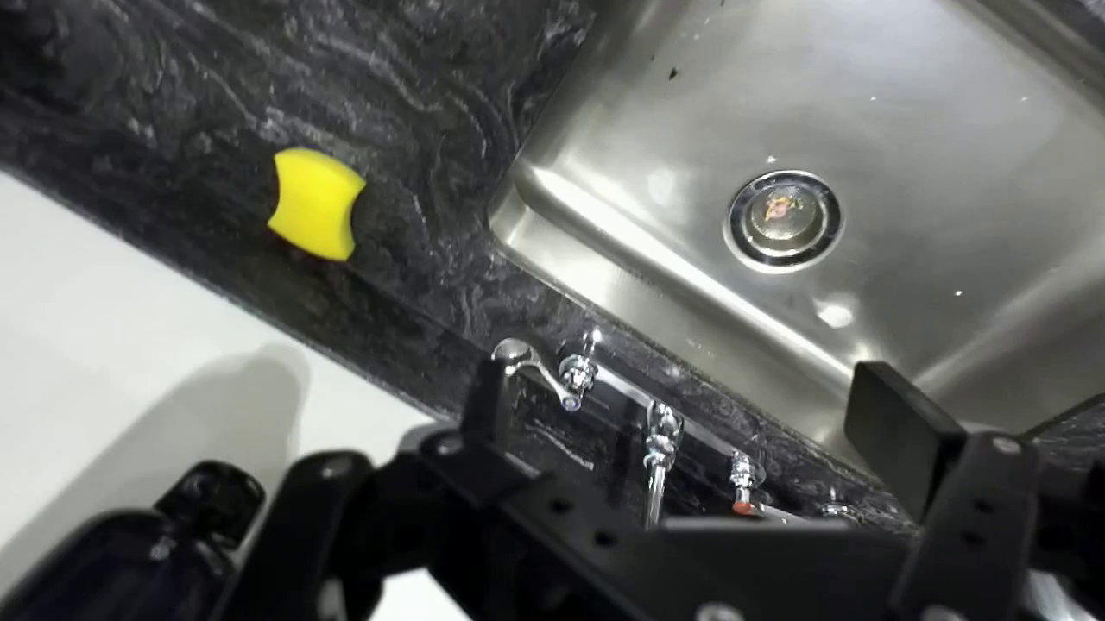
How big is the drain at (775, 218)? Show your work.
Real span ≈ 10.8 cm
Opposite edges: (729, 218), (839, 218)
Apparent span = 839 − 729 = 110 px
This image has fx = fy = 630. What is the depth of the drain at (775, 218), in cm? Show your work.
Depth = focal length × real span ÷ apparent span = 630 × 10.8 ÷ 110 = 61.9 cm
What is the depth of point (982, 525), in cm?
8.8
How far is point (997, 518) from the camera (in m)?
0.09
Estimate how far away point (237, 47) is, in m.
0.53
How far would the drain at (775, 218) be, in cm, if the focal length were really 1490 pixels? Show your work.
Depth = focal length × real span ÷ apparent span = 1490 × 10.8 ÷ 110 = 146.3 cm
